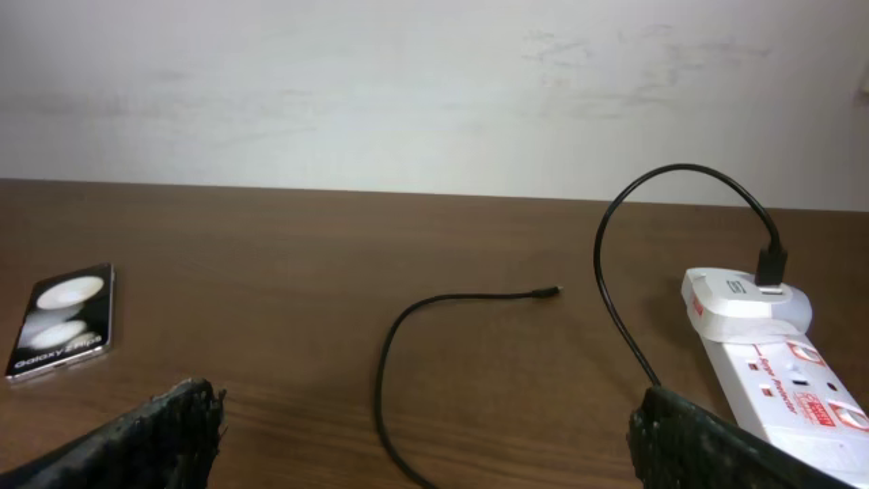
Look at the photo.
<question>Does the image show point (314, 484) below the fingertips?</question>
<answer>Yes.</answer>
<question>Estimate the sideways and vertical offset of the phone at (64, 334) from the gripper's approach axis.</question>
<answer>Left: 32.6 cm, down: 16.3 cm.</answer>
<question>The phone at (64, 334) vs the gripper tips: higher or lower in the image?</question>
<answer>Higher.</answer>
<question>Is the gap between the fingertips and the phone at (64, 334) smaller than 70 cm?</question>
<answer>Yes.</answer>
